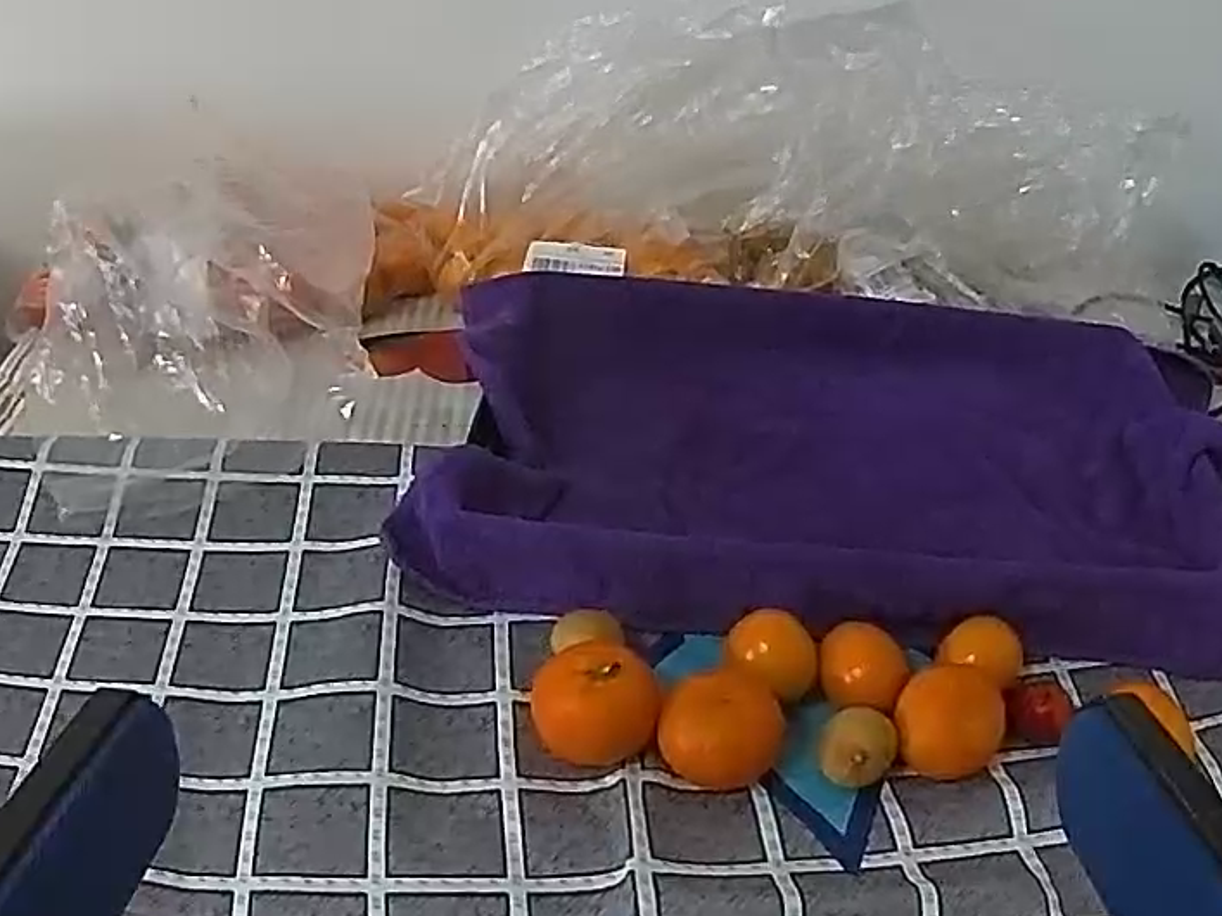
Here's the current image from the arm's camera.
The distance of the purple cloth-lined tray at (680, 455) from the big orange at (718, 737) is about 173 mm.
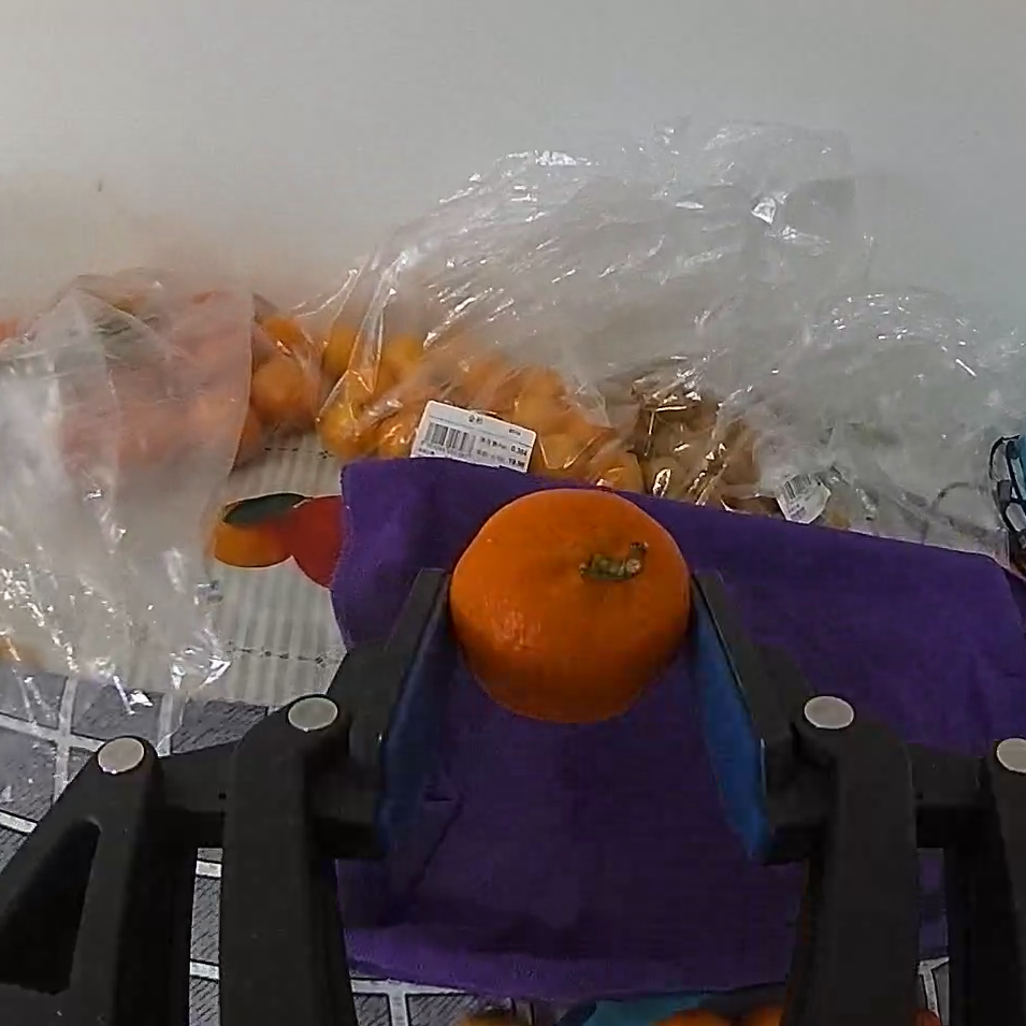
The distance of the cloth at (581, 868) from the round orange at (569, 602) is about 165 mm.
